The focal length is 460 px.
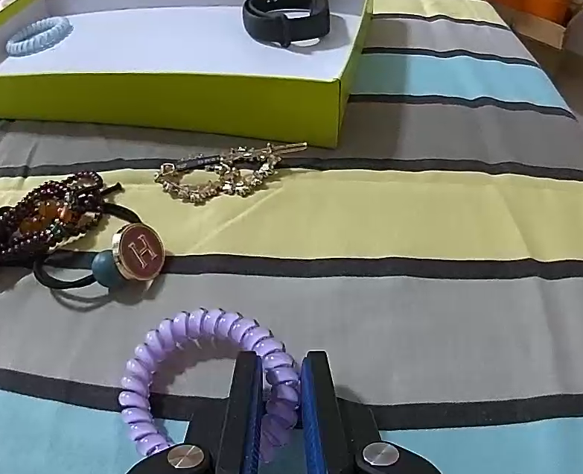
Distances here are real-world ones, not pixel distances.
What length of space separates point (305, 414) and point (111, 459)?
6.3 centimetres

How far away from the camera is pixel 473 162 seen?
0.614 ft

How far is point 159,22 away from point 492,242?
0.258 meters

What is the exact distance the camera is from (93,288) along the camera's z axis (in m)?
0.153

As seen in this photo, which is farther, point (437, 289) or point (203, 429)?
point (437, 289)

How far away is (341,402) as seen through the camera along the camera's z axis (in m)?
0.095

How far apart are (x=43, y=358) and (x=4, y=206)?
0.078 metres

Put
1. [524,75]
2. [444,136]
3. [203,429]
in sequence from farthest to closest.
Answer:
[524,75] → [444,136] → [203,429]

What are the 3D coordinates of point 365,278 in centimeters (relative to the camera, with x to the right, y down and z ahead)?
(2.5, 1.4, 15.3)

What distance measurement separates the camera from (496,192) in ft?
0.577

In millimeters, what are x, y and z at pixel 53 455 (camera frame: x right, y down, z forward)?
(-72, 66, 115)

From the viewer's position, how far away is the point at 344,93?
19.0 cm

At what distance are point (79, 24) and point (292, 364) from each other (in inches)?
12.36

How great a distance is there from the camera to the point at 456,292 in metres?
0.147

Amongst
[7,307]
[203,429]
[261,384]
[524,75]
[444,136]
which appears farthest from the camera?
[524,75]

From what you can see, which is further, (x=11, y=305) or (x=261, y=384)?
(x=11, y=305)

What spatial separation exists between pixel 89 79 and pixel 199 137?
0.060 meters

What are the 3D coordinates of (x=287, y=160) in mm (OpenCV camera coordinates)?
(-1, -32, 190)

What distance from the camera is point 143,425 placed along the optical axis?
0.119 m

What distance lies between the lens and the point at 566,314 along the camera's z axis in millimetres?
139

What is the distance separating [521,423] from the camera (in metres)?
0.117

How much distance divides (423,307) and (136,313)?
95 millimetres

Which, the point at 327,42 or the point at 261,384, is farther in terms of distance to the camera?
the point at 327,42
